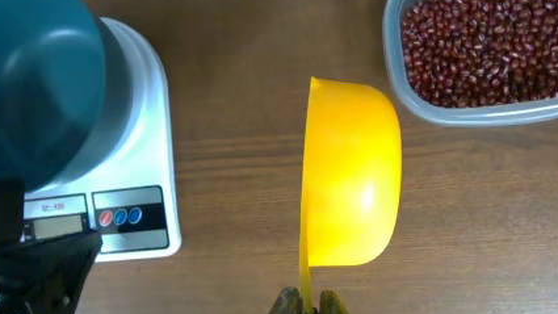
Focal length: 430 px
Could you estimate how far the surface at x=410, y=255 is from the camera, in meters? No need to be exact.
0.34 meters
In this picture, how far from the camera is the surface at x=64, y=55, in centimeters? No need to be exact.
39 centimeters
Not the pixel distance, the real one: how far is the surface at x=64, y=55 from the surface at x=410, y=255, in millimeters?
345 millimeters
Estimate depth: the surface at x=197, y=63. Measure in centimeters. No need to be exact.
41 centimeters
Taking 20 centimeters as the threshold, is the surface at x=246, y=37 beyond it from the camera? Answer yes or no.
yes
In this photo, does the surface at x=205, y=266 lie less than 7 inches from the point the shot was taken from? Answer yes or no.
no
